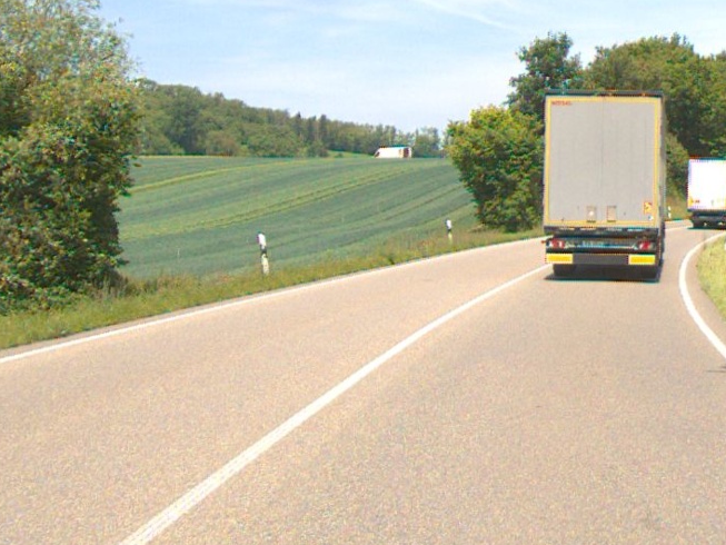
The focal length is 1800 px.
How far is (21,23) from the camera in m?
38.9

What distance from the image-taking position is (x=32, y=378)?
16668 millimetres

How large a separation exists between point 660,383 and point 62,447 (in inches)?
243

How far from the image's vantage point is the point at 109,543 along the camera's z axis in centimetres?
841

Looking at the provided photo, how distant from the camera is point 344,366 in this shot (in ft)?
57.9

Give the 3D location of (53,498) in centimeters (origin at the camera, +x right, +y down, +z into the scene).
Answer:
(-160, 112, 972)

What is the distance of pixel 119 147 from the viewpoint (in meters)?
40.0

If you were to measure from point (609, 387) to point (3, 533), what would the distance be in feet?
26.2

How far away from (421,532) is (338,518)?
1.86 ft

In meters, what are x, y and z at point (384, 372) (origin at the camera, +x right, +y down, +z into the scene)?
(0.21, 0.90, 17.07)

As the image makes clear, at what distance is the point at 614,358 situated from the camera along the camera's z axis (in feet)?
61.4

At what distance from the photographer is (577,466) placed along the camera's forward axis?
427 inches

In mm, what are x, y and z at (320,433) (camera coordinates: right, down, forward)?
(-281, 1052, 12564)

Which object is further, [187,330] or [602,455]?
[187,330]

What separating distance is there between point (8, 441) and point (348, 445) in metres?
2.25

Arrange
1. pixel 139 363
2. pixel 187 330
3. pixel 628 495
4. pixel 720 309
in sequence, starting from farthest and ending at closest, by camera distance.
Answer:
pixel 720 309 → pixel 187 330 → pixel 139 363 → pixel 628 495

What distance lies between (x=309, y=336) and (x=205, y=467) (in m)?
11.3

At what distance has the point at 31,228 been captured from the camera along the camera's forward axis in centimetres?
3876

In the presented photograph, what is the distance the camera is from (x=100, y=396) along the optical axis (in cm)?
1498

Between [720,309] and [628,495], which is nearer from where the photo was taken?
[628,495]

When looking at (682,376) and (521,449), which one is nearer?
(521,449)

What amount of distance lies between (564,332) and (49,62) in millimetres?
20908

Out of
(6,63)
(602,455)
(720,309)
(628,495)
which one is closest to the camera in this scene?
(628,495)
